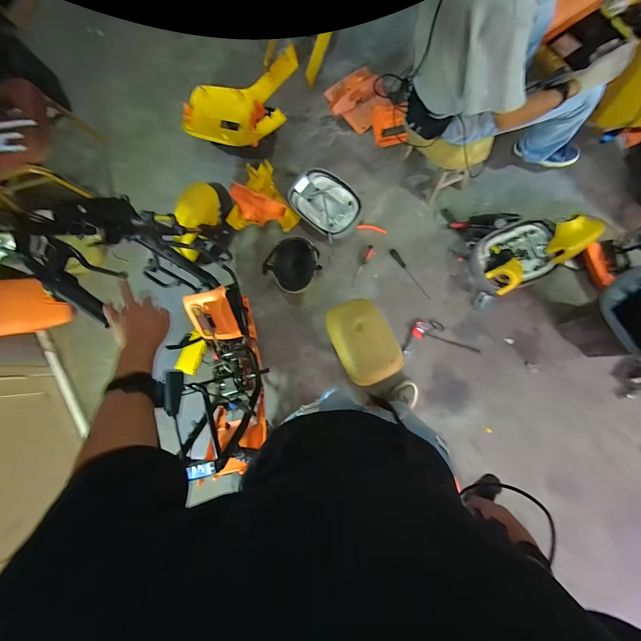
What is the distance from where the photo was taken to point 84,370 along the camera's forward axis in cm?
159.7

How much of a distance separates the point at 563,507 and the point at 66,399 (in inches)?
91.68

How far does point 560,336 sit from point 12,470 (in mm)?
2339

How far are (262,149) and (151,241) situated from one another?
851 mm

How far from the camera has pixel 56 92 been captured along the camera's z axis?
1.930m

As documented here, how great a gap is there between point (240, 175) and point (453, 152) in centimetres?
103.1

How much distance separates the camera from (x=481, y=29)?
2.427ft

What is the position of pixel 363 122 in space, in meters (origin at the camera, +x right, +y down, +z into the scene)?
(0.233, -1.065, 1.581)

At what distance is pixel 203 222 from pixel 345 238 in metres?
0.660

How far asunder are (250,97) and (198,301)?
3.758ft

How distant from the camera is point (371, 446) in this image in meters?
0.568

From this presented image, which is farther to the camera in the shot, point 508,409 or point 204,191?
point 508,409

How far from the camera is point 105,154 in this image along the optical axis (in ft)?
5.521

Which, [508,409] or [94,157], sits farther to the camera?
[94,157]

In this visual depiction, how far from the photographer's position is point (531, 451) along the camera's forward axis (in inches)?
50.58

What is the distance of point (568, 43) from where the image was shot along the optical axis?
1.290m

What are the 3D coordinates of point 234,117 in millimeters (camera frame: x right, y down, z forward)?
(-444, -1050, 1527)

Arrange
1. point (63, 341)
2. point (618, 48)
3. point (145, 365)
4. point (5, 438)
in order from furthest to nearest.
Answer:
point (63, 341), point (5, 438), point (618, 48), point (145, 365)

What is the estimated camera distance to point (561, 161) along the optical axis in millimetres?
1312

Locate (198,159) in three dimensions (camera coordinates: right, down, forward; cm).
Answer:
(-66.7, -87.9, 160.5)

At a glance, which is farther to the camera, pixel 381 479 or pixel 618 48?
pixel 618 48

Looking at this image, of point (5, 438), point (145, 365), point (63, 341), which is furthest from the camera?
point (63, 341)

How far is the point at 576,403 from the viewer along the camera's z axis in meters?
1.279
